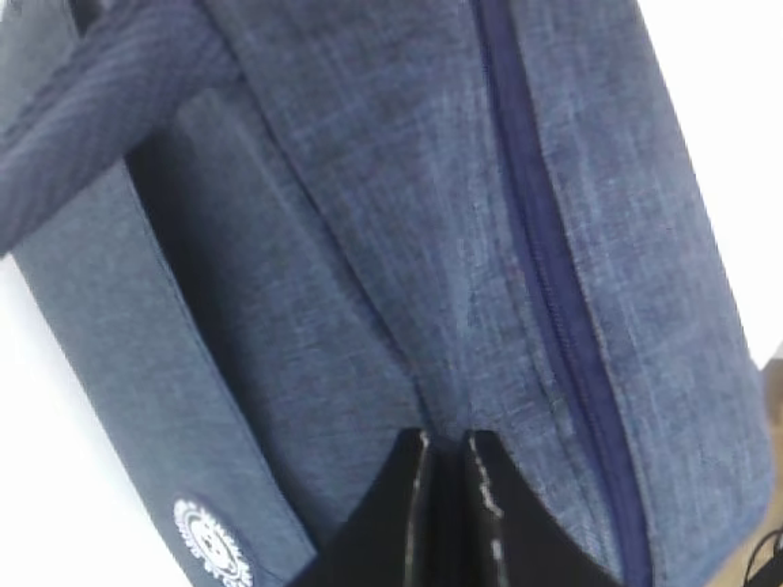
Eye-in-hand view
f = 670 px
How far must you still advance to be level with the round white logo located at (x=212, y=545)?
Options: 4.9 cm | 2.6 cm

4.9 cm

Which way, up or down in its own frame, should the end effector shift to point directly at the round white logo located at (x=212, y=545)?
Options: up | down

down

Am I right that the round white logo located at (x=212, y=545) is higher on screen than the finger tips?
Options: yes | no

no

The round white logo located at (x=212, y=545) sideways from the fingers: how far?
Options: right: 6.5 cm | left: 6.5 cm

left: 6.5 cm

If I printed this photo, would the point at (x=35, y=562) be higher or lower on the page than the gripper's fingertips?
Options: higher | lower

lower

